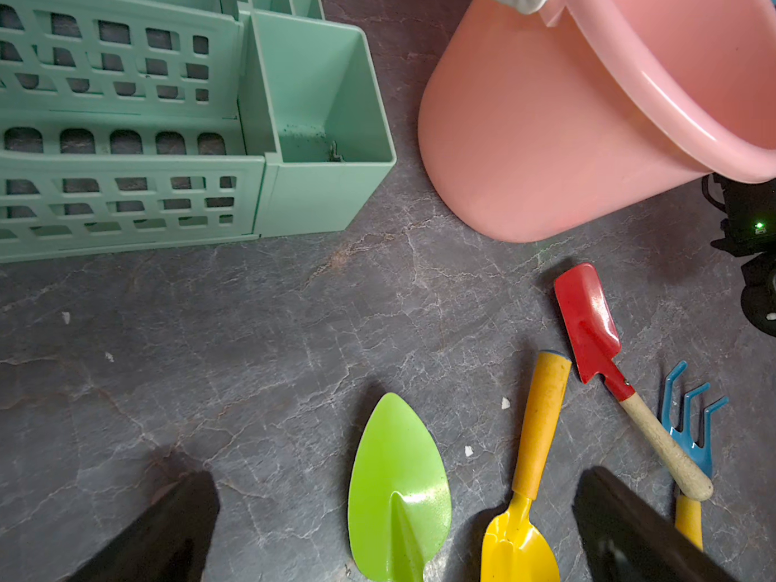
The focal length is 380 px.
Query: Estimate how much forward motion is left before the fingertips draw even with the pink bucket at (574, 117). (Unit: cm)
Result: 14.5 cm
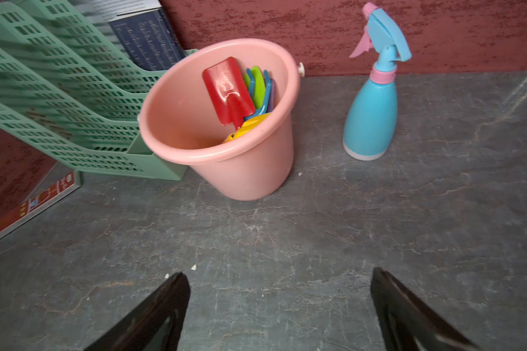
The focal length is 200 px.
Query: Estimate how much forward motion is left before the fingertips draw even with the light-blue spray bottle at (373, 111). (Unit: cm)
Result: 23.9 cm
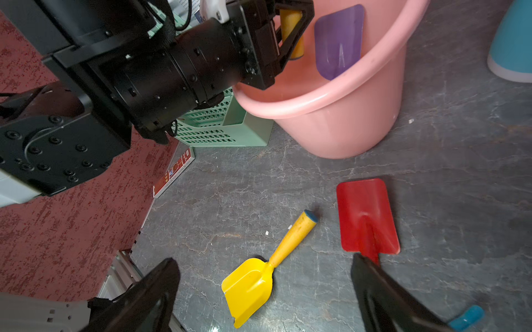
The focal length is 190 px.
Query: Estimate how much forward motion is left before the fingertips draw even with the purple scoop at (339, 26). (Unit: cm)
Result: 25.2 cm
